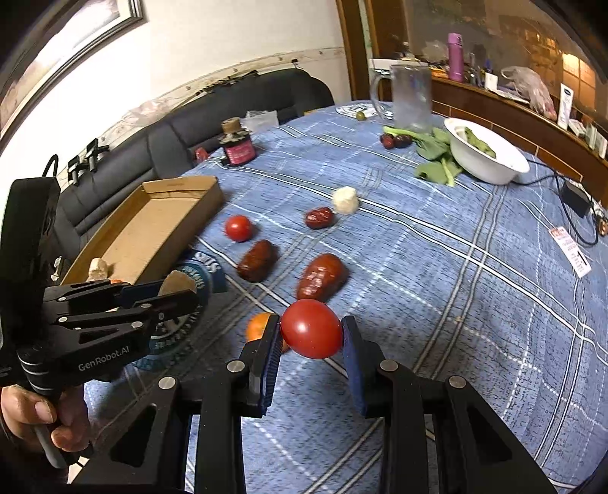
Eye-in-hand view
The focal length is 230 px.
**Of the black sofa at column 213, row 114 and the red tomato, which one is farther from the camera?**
Between the red tomato and the black sofa, the greater distance from the camera belongs to the black sofa.

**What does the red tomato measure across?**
The true width of the red tomato is 0.032m.

